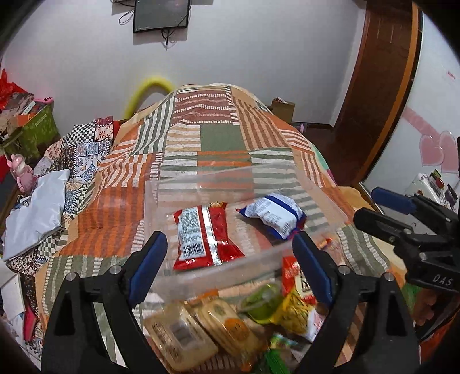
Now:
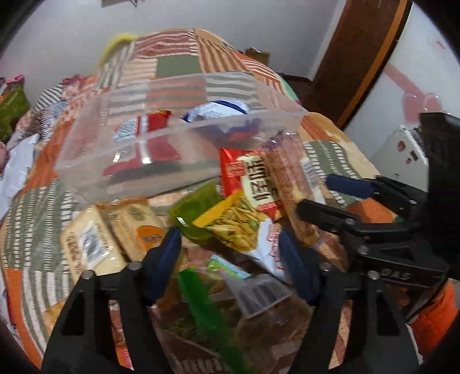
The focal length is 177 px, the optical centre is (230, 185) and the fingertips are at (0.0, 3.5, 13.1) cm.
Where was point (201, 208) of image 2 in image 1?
[271, 307]
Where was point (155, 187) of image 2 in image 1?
[224, 281]
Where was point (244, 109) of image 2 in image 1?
[295, 210]
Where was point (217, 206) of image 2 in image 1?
[283, 306]
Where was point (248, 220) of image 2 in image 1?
[301, 312]
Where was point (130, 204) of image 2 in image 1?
[213, 302]
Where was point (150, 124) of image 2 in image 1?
[212, 220]
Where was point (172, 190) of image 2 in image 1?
[239, 283]
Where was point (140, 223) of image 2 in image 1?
[223, 317]
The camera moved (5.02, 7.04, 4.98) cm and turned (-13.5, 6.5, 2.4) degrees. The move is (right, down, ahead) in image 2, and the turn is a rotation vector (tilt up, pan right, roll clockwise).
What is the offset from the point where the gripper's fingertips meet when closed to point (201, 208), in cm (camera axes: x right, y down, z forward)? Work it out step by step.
In image 1: (271, 307)
Lens distortion: too large to triangulate
Depth by eye ≈ 14.6 cm
Right of the camera = (x - centre x) × depth / focal length = (201 - 230) × 14.6 / 177 = -2.4 cm
Down from the camera = (y - centre y) × depth / focal length = (208 - 185) × 14.6 / 177 = 1.9 cm
From the fingertips = (right, down, depth) - fingertips = (-2.4, 1.9, 14.6) - (0.0, 3.5, 13.1) = (-2.4, -1.6, 1.5) cm
Would the fingertips close on that exact spot? no
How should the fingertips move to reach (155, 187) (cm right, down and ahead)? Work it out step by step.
In image 1: (224, 281)
Lens distortion: too large to triangulate
Depth by eye ≈ 16.6 cm
Right of the camera ≈ -7.6 cm
Down from the camera ≈ 0.1 cm
From the fingertips = (right, down, depth) - fingertips = (-7.6, 0.1, 16.6) - (0.0, 3.5, 13.1) = (-7.6, -3.4, 3.5) cm
Would the fingertips close on that exact spot? no
